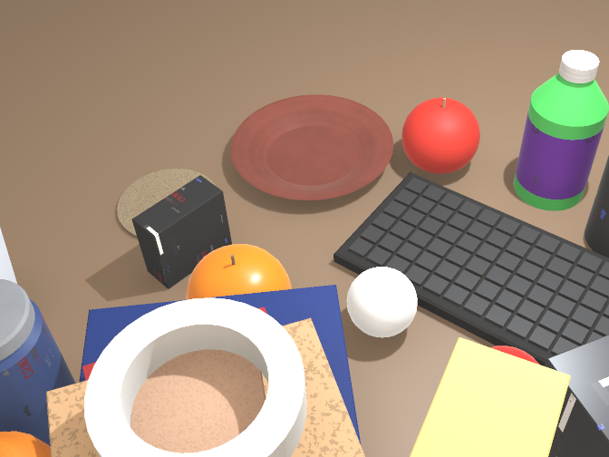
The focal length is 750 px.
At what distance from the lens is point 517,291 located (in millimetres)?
621

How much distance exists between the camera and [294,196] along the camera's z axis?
711 millimetres

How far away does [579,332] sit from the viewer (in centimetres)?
59.0

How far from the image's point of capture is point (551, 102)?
2.095ft

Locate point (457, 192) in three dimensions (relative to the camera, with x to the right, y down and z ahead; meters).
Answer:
(0.144, -0.034, 0.709)

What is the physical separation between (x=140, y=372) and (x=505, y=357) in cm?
19.4

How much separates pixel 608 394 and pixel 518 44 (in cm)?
57.0

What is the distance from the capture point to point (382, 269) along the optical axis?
1.955 feet

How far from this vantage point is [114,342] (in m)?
0.41

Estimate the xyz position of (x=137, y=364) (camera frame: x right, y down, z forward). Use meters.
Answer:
(-0.090, 0.073, 0.404)

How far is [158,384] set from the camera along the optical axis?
41.6 cm

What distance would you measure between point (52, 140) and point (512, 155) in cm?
48.7

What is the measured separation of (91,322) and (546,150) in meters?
0.41

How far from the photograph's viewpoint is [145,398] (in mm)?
410

